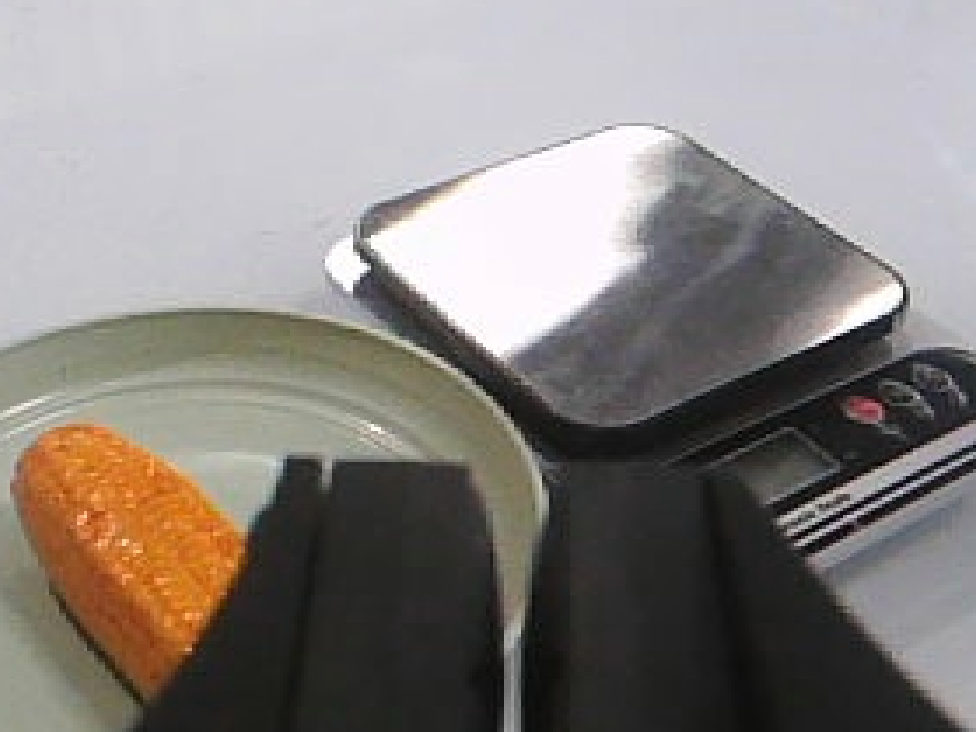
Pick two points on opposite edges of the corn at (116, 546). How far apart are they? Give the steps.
Physical size ~ 4.1 cm
Opposite edges: (62, 601), (186, 477)
Apparent size = sqrt((186 - 62)**2 + (601 - 477)**2) = 175 px
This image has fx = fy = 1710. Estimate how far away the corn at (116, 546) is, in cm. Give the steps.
Distance = focal length * physical size / apparent size = 1710 * 4.1 / 175 = 40.1 cm
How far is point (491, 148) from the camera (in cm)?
68.8
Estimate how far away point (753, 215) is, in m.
0.57
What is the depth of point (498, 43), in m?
0.77
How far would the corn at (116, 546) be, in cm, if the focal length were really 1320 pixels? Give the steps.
Distance = focal length * physical size / apparent size = 1320 * 4.1 / 175 = 30.9 cm
